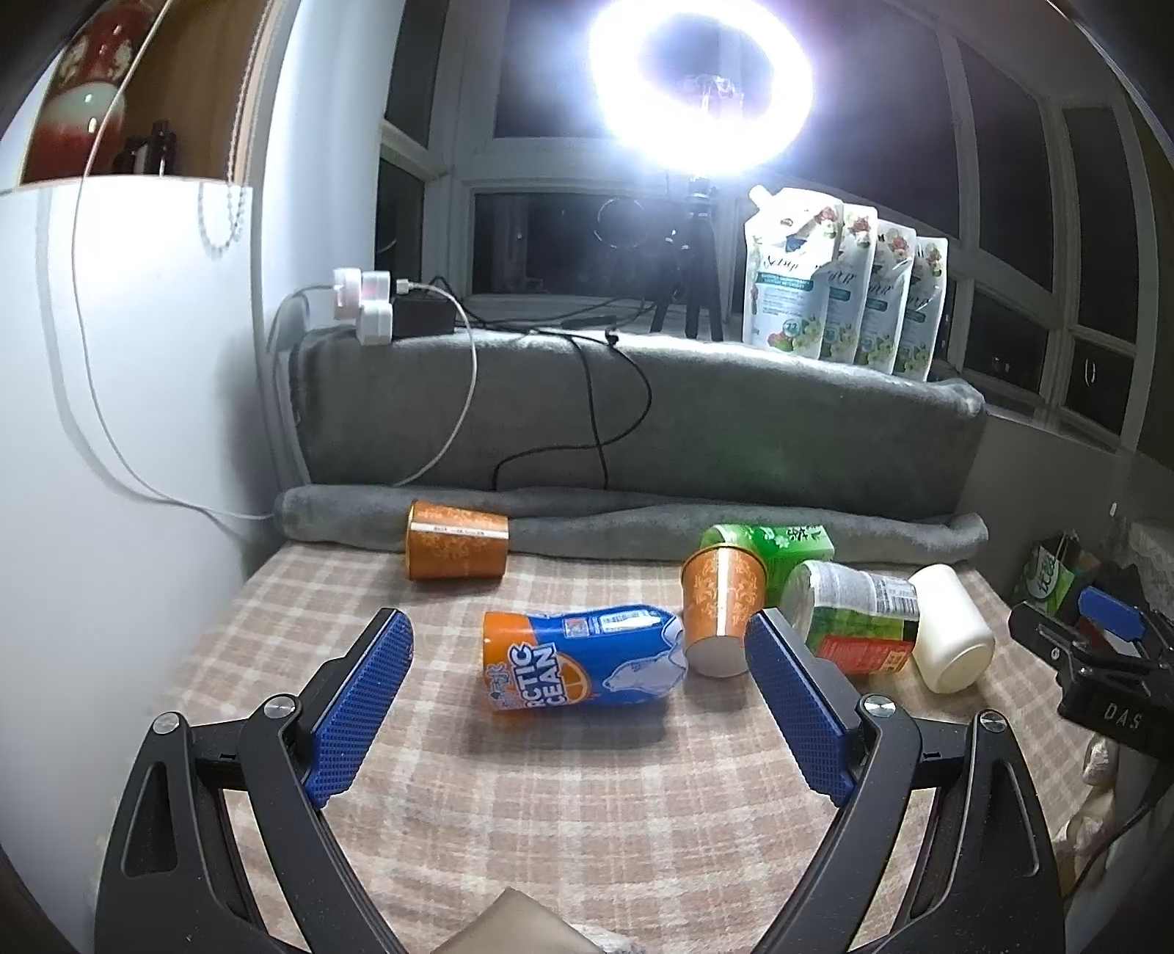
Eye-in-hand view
The physical length of the orange paper cup comes to roughly 8.5 centimeters.
Width-wise, the orange paper cup comes in at 6.0 centimeters.
The Euclidean distance from the blue-orange can near (584, 666) to the orange paper cup near (457, 541) measures 16.0 centimeters.
Along the camera's viewing axis, the blue-orange can is 24.6 centimeters out.
